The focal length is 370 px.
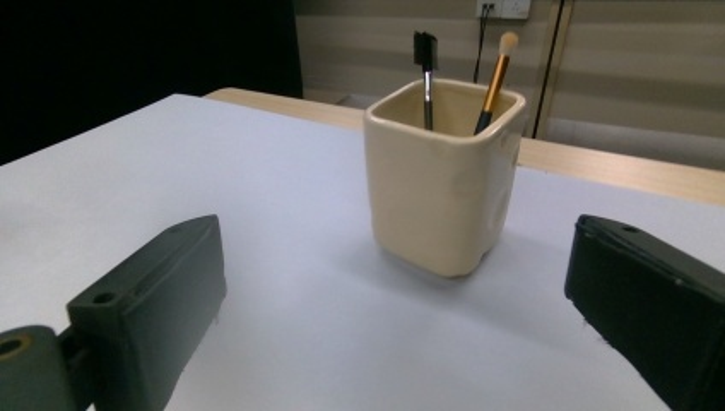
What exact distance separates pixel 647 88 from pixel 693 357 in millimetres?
1499

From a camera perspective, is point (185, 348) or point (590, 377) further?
point (590, 377)

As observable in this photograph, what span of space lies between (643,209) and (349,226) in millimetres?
244

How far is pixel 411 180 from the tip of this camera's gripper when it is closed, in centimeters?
11.4

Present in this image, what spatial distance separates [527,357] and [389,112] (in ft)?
0.566

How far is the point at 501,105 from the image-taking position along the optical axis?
0.243 m

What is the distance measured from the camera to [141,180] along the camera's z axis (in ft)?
1.328

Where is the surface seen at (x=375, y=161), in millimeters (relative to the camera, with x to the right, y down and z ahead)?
(9, -27, 235)

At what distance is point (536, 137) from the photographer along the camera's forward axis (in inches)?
57.94

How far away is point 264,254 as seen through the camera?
11.65 inches

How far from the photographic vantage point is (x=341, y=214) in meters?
0.330

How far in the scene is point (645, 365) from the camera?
7.1 cm

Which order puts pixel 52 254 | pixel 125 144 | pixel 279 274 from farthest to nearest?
pixel 125 144, pixel 52 254, pixel 279 274

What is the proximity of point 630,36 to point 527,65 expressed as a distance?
303 millimetres

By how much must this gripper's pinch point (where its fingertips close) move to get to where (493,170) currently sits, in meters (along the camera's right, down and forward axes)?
(0.066, -0.026, 0.100)

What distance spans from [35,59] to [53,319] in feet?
2.764

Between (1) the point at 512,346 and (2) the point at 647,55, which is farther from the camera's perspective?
(2) the point at 647,55

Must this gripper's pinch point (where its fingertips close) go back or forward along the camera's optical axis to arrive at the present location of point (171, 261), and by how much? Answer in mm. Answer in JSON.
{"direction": "back", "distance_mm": 42}

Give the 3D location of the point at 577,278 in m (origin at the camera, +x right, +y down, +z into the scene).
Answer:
(0.051, 0.017, 0.087)

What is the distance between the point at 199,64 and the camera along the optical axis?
110.4 centimetres

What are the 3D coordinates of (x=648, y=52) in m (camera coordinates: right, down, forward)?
(0.901, -0.478, 1.157)

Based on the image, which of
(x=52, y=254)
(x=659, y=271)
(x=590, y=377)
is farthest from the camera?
(x=52, y=254)

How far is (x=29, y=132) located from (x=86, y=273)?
2.613 feet

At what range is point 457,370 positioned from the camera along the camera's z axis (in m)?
0.208

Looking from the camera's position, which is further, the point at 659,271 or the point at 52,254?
the point at 52,254

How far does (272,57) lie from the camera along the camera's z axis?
1306 millimetres

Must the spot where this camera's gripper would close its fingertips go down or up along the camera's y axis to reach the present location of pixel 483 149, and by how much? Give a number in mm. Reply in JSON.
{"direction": "up", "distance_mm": 35}
